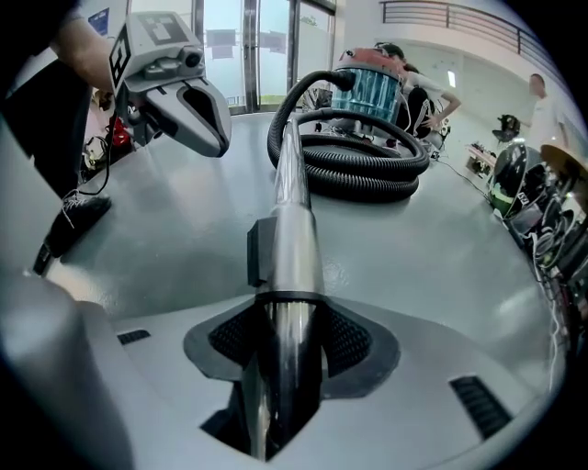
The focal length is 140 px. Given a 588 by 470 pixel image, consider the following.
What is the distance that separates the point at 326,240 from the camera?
17.3 cm

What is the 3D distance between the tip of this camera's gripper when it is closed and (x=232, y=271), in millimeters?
67

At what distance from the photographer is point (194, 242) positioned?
0.17 meters

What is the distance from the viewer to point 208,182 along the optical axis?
0.903ft

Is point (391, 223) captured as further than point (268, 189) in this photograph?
No

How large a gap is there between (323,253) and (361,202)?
0.444 ft

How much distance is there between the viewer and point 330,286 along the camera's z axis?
0.13 meters

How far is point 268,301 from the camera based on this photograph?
0.08 m

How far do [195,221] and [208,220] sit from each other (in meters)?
0.02

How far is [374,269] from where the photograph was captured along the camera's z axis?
0.476 feet

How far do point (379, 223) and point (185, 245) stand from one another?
289 mm

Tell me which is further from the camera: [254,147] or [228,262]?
[254,147]

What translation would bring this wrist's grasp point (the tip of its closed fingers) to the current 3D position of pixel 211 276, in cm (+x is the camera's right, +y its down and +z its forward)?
(-7.9, -0.1, 3.0)

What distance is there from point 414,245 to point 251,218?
0.25 meters

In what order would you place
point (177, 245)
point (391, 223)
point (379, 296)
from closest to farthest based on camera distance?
point (379, 296) < point (177, 245) < point (391, 223)

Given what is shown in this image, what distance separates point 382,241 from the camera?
173 mm

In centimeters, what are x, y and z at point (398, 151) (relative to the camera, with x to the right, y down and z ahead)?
(54.4, -39.5, 53.8)

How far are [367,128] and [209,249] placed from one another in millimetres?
628

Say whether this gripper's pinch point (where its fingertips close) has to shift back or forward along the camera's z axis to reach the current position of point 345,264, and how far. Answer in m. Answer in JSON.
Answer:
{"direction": "forward", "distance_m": 0.044}

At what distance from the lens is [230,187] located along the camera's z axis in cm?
25.8

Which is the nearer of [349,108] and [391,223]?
[391,223]

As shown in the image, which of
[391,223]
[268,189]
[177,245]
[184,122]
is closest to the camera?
[184,122]

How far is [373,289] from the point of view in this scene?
0.423 ft

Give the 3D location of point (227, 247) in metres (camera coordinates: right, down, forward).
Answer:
(-0.078, 0.023, 0.164)

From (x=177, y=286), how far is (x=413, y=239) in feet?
1.08

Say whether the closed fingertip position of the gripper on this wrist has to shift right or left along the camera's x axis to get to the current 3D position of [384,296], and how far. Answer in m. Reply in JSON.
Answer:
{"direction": "right", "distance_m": 0.107}

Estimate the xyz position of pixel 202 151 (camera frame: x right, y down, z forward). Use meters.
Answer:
(-0.090, -0.080, 0.117)
